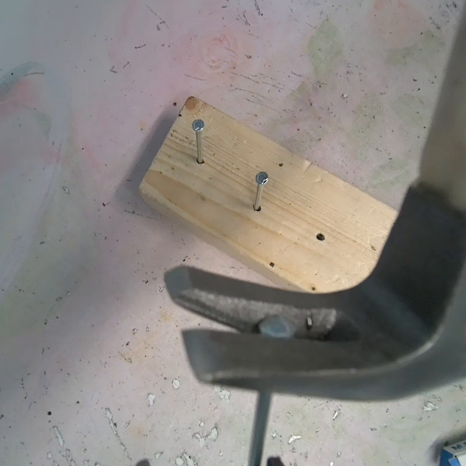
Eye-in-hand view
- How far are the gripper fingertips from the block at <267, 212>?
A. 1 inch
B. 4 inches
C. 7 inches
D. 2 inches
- C. 7 inches
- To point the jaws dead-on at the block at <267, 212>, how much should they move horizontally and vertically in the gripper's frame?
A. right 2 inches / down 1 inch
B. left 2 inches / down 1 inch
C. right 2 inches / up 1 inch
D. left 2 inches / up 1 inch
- C. right 2 inches / up 1 inch
